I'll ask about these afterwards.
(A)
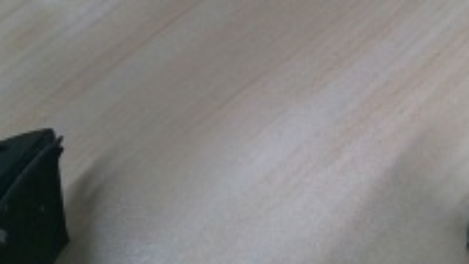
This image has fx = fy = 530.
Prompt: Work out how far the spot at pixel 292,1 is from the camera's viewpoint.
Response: 13.1 cm

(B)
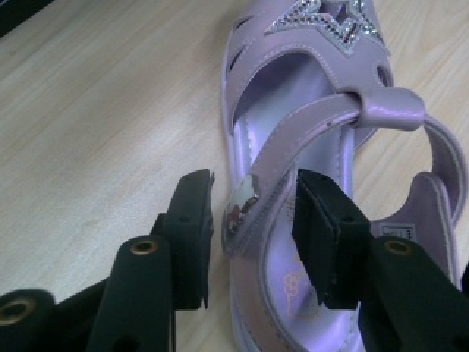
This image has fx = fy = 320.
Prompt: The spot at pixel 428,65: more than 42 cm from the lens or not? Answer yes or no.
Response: No

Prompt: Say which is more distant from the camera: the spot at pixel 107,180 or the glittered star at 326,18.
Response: The spot at pixel 107,180

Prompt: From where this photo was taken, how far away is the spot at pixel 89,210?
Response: 12.9 cm

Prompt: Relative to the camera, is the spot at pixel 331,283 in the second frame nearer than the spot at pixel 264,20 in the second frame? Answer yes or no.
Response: Yes

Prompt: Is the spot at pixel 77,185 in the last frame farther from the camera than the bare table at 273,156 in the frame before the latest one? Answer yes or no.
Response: Yes

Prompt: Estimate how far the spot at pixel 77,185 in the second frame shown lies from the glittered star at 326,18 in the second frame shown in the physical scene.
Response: 11.5 cm

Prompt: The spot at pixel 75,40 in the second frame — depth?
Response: 15.0 cm

